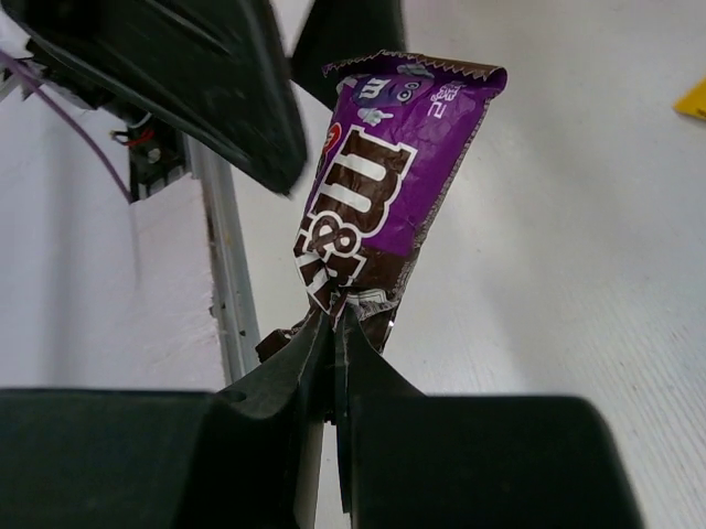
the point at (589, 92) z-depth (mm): 296
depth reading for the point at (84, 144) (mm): 618
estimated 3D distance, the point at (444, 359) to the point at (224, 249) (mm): 248
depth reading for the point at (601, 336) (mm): 256
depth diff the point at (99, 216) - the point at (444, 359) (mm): 256
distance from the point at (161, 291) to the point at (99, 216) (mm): 188
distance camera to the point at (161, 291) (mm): 448
